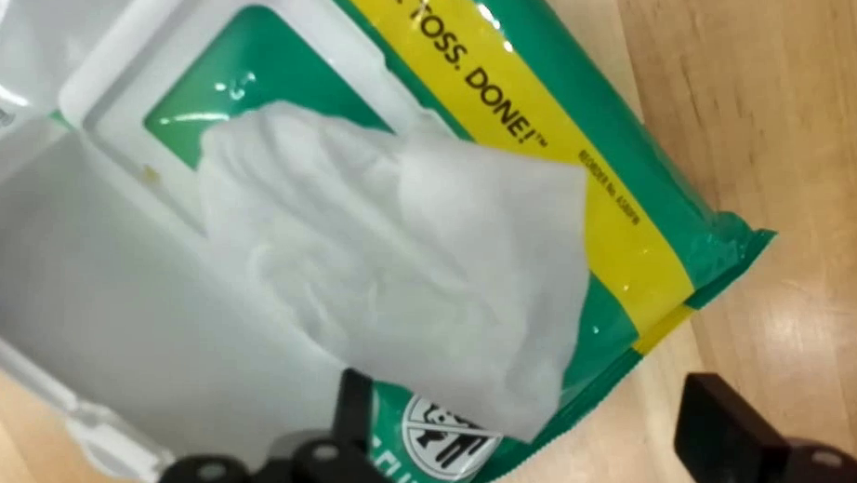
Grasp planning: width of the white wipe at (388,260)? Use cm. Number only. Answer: 8.5
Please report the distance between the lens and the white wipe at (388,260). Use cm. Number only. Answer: 14.5
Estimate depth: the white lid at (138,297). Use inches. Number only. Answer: 6.1
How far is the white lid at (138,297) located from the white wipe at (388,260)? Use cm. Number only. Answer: 5.8
